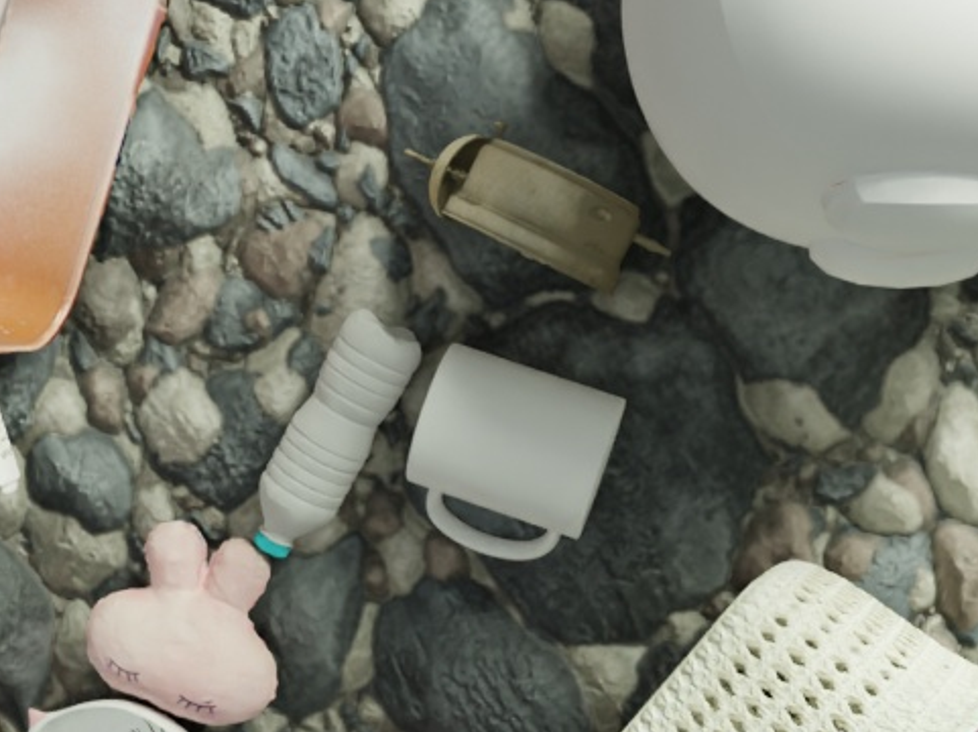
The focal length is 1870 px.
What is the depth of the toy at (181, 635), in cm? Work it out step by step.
Edge pixels: (181, 519), (181, 719)
Actual span: about 10.8 cm
Apparent span = 719 - 519 = 200 px
Depth = focal length * actual span / apparent span = 1870 * 10.8 / 200 = 101.0 cm
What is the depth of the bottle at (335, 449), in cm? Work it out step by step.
Edge pixels: (390, 327), (266, 555)
Actual span: about 13.5 cm
Apparent span = sqrt((390 - 266)^2 + (555 - 327)^2) = 260 px
Depth = focal length * actual span / apparent span = 1870 * 13.5 / 260 = 97.1 cm
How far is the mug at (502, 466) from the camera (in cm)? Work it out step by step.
Edge pixels: (413, 426), (599, 489)
Actual span: about 9.9 cm
Apparent span = sqrt((599 - 413)^2 + (489 - 426)^2) = 196 px
Depth = focal length * actual span / apparent span = 1870 * 9.9 / 196 = 94.5 cm
